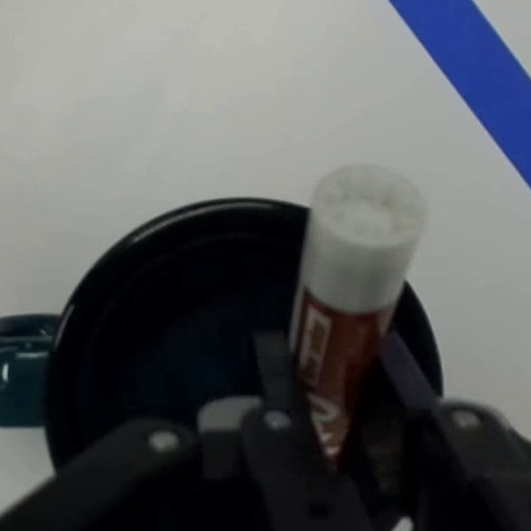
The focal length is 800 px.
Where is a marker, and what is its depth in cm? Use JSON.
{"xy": [353, 272], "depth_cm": 13.4}
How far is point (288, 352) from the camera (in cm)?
15.6
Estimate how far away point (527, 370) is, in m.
0.297
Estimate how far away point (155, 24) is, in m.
0.282
